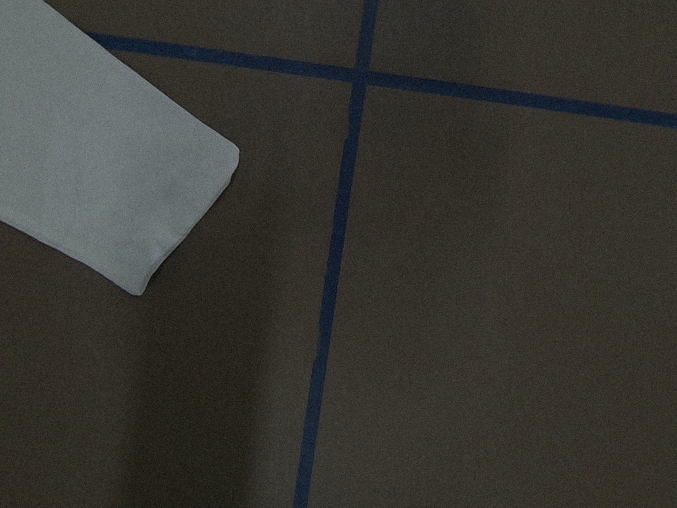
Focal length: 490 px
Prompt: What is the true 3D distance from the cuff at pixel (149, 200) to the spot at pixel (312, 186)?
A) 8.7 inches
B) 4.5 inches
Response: B)

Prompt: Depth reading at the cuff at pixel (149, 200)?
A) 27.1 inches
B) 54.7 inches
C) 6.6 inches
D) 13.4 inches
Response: D)

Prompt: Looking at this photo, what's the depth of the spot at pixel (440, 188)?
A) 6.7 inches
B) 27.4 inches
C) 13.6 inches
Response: C)

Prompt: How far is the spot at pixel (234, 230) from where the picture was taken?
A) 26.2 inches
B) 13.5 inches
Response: B)

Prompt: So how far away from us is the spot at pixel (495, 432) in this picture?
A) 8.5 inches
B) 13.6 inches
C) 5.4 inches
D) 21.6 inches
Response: B)

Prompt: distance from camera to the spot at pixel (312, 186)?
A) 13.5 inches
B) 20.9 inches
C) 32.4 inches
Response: A)

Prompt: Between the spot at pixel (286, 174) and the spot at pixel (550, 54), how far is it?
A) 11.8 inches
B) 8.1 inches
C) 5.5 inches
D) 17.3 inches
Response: B)

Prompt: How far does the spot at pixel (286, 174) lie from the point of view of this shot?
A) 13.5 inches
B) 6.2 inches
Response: A)

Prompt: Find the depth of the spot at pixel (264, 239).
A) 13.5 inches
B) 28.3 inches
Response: A)

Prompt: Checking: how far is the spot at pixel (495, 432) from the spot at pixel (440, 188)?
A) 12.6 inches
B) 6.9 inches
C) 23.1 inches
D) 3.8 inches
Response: B)

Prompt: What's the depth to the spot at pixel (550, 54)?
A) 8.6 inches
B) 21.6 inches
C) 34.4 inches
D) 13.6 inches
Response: D)

